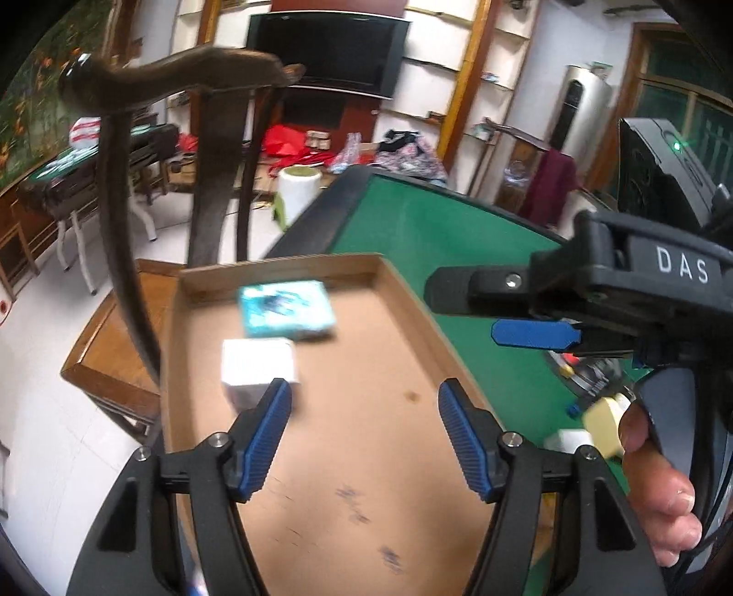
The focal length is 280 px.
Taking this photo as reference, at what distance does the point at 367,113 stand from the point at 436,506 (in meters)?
2.344

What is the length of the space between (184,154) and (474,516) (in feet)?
6.356

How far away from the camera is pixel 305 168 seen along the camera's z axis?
1.700 meters

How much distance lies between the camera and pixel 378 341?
0.254m

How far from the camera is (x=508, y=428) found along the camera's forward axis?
0.709ft

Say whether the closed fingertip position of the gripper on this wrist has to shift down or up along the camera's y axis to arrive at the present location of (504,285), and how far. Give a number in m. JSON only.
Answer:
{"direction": "up", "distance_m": 0.042}

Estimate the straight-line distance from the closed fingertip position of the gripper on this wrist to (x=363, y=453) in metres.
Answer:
0.078

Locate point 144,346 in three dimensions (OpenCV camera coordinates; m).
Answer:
(-0.261, 0.045, 0.259)

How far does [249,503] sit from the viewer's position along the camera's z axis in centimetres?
13.1

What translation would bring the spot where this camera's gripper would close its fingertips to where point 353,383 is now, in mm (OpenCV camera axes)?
(-8, 23, 84)

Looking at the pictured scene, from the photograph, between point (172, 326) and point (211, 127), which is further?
point (211, 127)

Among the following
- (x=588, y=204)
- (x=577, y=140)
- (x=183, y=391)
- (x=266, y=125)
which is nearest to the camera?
(x=183, y=391)

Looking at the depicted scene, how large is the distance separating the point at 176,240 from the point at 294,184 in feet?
2.828

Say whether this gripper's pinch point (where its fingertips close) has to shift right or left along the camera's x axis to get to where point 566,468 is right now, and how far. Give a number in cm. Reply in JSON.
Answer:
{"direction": "right", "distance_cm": 6.2}

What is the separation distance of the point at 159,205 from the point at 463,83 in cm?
256.9

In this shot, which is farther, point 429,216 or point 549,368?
point 429,216

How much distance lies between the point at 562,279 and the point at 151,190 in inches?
113.09

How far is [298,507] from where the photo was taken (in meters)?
0.138

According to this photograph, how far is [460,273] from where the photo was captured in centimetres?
9.7

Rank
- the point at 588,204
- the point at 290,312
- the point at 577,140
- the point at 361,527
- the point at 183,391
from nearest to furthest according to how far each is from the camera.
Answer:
the point at 361,527 → the point at 183,391 → the point at 290,312 → the point at 577,140 → the point at 588,204

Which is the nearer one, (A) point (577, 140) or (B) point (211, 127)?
(B) point (211, 127)

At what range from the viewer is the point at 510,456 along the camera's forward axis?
6.5 cm

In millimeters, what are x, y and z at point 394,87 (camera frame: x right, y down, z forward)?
(215, -1605, 1576)

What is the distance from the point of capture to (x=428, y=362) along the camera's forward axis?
0.776ft

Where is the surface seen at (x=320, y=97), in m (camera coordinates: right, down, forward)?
(-0.350, -1.659, 1.748)

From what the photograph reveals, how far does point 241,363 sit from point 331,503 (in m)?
0.105

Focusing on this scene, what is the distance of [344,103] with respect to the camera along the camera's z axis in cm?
177.6
